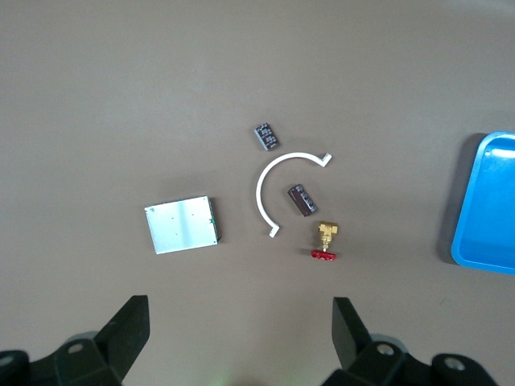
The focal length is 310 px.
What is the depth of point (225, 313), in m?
0.683
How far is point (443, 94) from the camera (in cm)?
58.9
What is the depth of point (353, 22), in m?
0.579
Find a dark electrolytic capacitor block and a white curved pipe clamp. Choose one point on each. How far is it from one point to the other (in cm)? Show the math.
Dark electrolytic capacitor block: at (298, 193), depth ≈ 60.7 cm
White curved pipe clamp: at (324, 161), depth ≈ 59.8 cm
Difference in the image plane ≈ 7.9 cm
Depth difference = 60.7 − 59.8 = 0.9 cm
Straight-line distance = √(difference in the image plane² + depth difference²) = √(7.9² + 0.9²) = 8.0 cm
